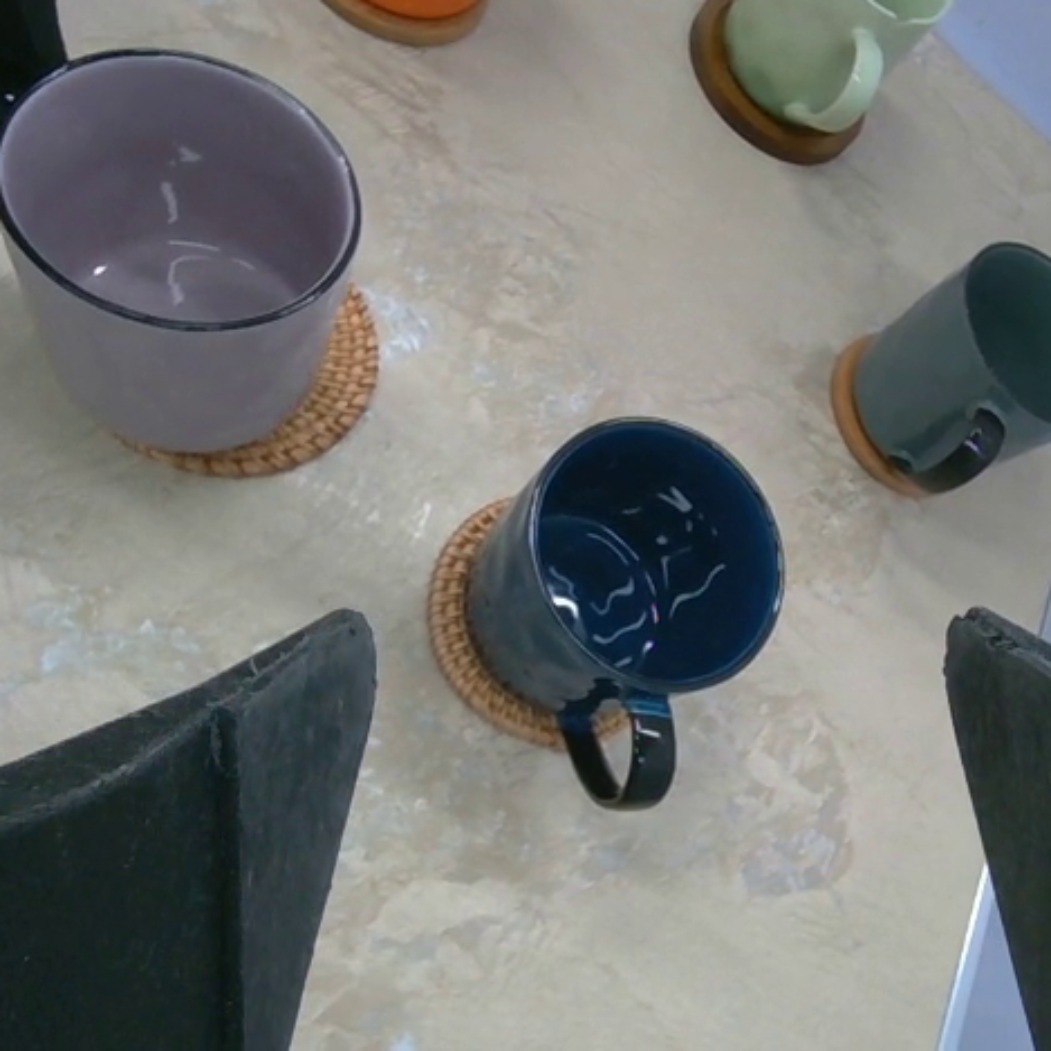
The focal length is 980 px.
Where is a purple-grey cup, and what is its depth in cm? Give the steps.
Pixel: (173, 178)
Opposite edges: (127, 52), (256, 437)
Apparent size = √((256 - 127)² + (437 - 52)²) = 406 px
Actual size ≈ 11.4 cm
Distance from the camera = focal length × actual size / apparent size = 980 × 11.4 / 406 = 27.5 cm
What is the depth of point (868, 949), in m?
0.403
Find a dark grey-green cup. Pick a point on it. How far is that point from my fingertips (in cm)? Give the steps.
Where the fingertips would meet: pixel (659, 629), depth ≈ 15.0 cm
Dark grey-green cup: pixel (984, 373), depth ≈ 40.2 cm
Ahead = object depth - fingertip depth = 40.2 - 15.0 = 25.2 cm
Right of the fingertips ≈ 13.2 cm
Down from the fingertips ≈ -8.0 cm
Total distance = √(ahead² + right² + down²) = √(25.2² + 13.2² + (-8.0)²) = 29.6 cm
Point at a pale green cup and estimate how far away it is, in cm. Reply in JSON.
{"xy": [821, 30], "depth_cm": 45.7}
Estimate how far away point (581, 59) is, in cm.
47.4
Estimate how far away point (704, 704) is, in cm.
40.0
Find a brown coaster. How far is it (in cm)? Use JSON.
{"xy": [523, 720], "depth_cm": 35.5}
